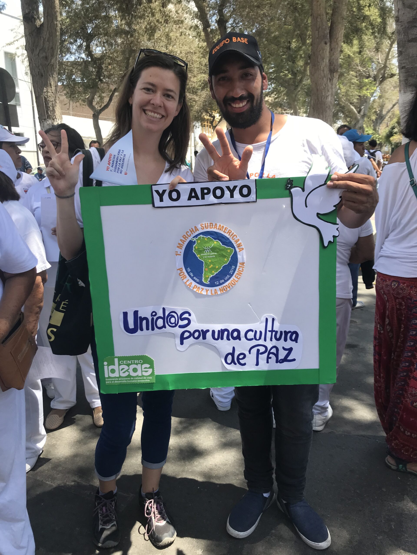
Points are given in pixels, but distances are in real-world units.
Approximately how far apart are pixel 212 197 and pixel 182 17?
16716 millimetres

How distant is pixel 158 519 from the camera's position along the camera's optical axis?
7.15 feet

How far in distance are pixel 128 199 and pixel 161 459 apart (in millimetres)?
1331

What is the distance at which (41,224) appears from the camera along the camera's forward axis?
11.2 ft

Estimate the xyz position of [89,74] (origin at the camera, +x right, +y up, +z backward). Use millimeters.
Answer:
(-4644, 7952, -17266)

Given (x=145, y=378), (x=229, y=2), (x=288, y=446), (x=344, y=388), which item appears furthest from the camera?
(x=229, y=2)

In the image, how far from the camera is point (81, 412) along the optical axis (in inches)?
140

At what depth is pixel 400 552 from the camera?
6.80ft

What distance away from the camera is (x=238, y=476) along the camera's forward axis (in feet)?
8.75

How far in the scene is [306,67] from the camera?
59.4 feet

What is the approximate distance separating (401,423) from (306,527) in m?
0.88

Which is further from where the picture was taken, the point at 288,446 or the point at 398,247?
the point at 398,247

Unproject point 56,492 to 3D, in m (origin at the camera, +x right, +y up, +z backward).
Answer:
(-0.89, -1.26, -2.59)

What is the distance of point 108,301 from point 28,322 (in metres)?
0.89

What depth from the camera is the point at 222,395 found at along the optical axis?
3.49m

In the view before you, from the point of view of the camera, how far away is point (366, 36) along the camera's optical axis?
656 inches

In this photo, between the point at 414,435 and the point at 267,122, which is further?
the point at 414,435

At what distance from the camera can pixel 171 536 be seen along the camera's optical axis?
215 cm

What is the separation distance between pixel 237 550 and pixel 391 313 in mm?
1542

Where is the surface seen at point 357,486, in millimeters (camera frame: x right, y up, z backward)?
(858, -1208, -2549)

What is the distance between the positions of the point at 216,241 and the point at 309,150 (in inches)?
25.5

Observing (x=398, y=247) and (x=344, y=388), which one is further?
(x=344, y=388)

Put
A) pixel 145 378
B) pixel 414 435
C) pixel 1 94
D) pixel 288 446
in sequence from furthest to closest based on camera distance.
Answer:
pixel 1 94, pixel 414 435, pixel 288 446, pixel 145 378
